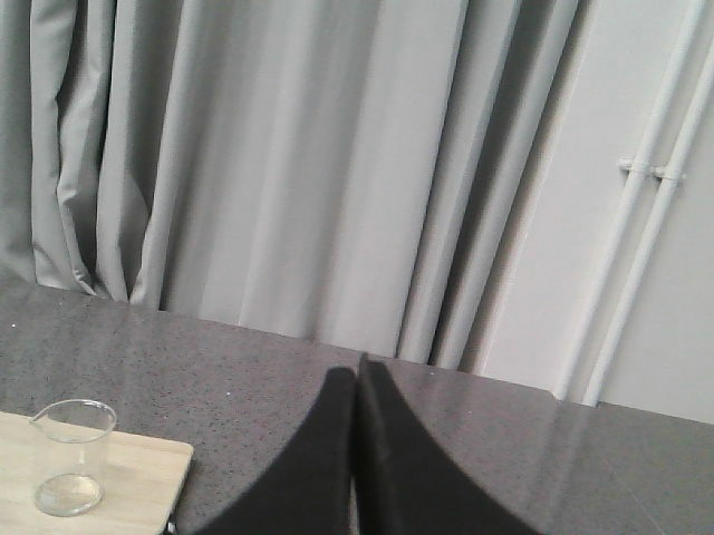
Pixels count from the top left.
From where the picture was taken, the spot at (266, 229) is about 75.0 centimeters away.
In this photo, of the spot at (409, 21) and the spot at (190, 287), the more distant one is the spot at (190, 287).
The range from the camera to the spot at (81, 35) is 69.3 centimeters.
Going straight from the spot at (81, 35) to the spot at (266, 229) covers 33.2 centimeters.
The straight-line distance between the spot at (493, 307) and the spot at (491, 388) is 11.7 centimeters.
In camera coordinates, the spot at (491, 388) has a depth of 78.8 centimeters.
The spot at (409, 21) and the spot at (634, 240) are 42.8 centimeters apart.
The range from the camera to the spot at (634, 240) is 77.0 centimeters.
